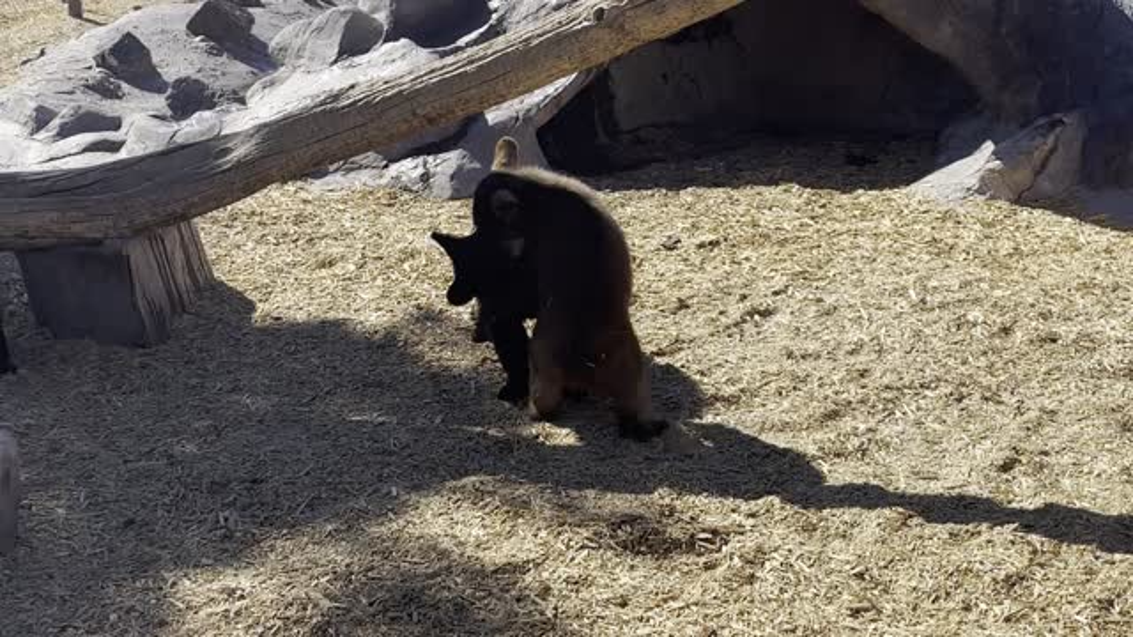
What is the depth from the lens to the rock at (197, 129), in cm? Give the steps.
Opposite edges: (171, 138), (223, 126)
Real span across the line of sight ≈ 38.3 cm
Span in the image = sqrt((223 - 171)^2 + (138 - 126)^2) = 53 px
Focal length ≈ 1370 px
Distance from the camera = focal length * real span / span in the image = 1370 * 38.3 / 53 = 990.0 cm
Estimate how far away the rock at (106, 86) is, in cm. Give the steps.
Opposite edges: (87, 76), (124, 95)
Real span across the line of sight ≈ 34.0 cm
Span in the image = sqrt((124 - 87)^2 + (95 - 76)^2) = 42 px
Distance from the camera = focal length * real span / span in the image = 1370 * 34.0 / 42 = 1109.0 cm
